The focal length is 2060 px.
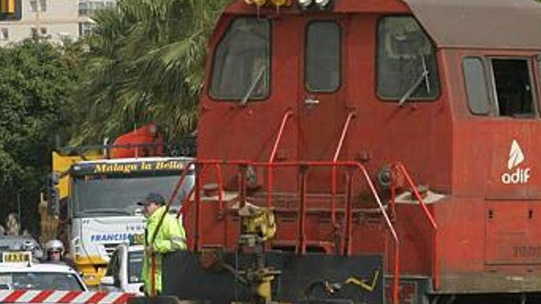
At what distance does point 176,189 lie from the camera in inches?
759

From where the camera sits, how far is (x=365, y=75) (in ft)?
60.7

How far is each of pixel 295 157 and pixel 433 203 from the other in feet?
5.59

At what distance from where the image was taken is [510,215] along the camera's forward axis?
18725 millimetres

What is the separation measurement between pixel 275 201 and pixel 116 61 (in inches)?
1429

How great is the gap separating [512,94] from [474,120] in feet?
2.24

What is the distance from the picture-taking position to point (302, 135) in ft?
62.5

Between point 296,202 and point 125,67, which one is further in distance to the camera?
point 125,67

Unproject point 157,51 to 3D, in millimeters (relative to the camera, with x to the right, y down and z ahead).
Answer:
(-2306, -2047, 41902)

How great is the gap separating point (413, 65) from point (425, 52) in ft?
0.60

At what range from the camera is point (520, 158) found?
18.7m

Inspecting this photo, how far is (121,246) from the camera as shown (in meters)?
32.3

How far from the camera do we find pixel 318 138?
62.2ft

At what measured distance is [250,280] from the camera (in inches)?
711

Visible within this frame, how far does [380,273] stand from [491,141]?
5.70ft

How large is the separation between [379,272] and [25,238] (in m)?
57.2

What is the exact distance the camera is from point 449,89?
1799 centimetres

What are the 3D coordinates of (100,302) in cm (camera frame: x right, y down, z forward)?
(-198, 176, 2403)

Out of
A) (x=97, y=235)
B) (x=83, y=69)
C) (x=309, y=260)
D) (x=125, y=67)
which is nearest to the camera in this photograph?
(x=309, y=260)

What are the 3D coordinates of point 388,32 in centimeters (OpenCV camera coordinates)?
(105, -106, 1837)

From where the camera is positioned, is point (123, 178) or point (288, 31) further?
point (123, 178)

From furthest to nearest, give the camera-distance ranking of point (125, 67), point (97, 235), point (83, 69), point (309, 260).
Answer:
point (83, 69) → point (125, 67) → point (97, 235) → point (309, 260)

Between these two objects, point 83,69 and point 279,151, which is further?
point 83,69
